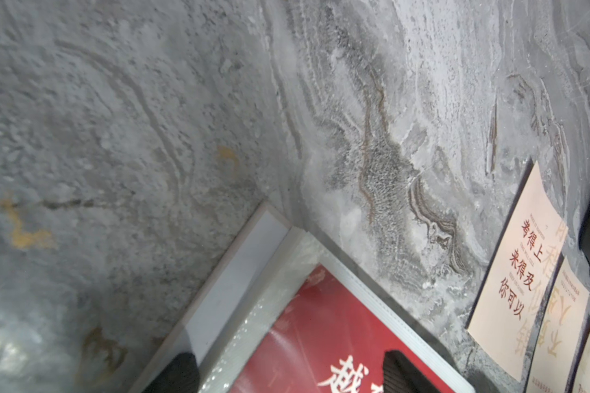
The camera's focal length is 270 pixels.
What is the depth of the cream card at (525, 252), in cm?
22.0
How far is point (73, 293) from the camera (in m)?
0.081
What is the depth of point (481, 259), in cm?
19.4
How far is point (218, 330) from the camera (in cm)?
10.0
